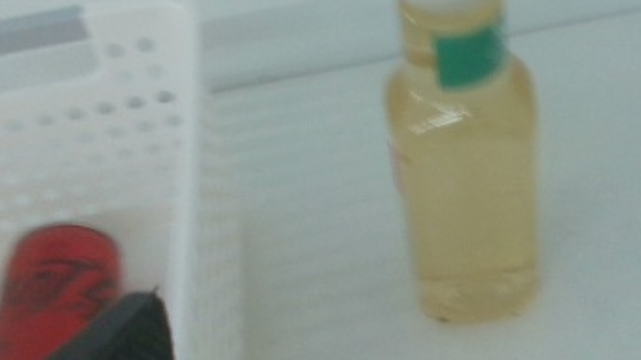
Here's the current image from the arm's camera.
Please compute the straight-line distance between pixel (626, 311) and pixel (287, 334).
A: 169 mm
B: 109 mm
A
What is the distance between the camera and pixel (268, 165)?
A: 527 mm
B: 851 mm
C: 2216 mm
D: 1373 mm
A
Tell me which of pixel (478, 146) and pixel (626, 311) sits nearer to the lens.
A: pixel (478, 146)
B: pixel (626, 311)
A
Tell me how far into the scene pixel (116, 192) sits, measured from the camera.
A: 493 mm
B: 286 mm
A
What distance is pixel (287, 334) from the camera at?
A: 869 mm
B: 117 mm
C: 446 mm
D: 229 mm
C
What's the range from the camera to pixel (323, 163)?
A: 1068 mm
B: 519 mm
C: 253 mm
B
